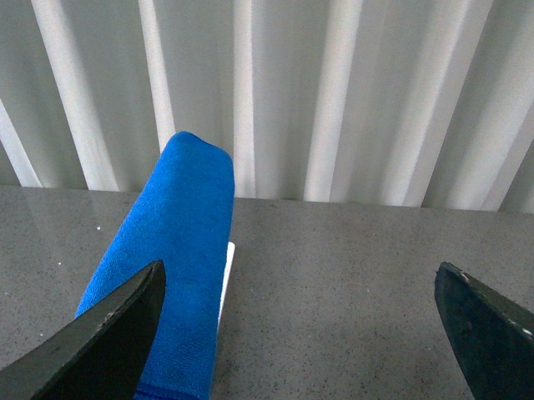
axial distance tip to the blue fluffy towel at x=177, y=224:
18.5 centimetres.
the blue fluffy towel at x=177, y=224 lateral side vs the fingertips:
Left.
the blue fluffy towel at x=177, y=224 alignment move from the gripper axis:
Left: 9.3 centimetres, then down: 10.3 centimetres.
